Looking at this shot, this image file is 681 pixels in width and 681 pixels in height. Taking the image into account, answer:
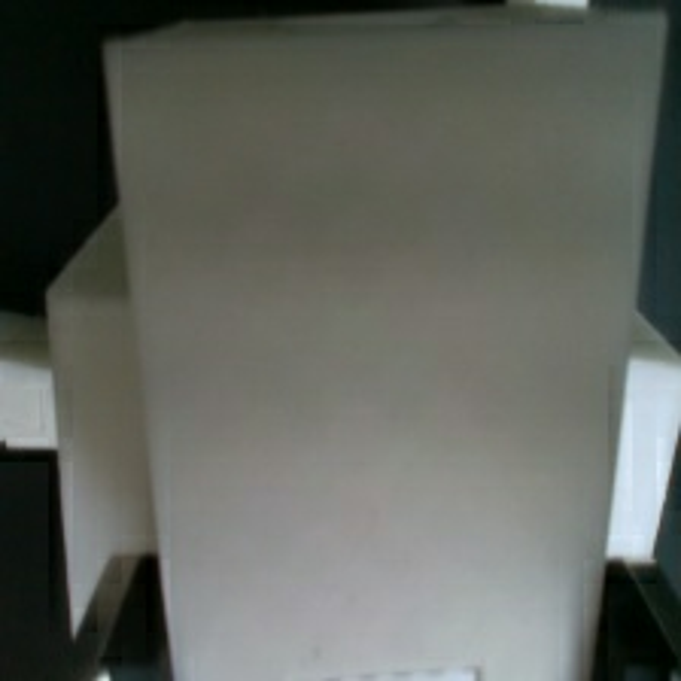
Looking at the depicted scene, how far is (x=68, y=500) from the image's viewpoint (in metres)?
0.092

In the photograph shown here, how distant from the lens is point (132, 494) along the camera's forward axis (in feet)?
0.302

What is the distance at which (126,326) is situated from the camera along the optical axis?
0.283 ft

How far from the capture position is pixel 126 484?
0.301 feet
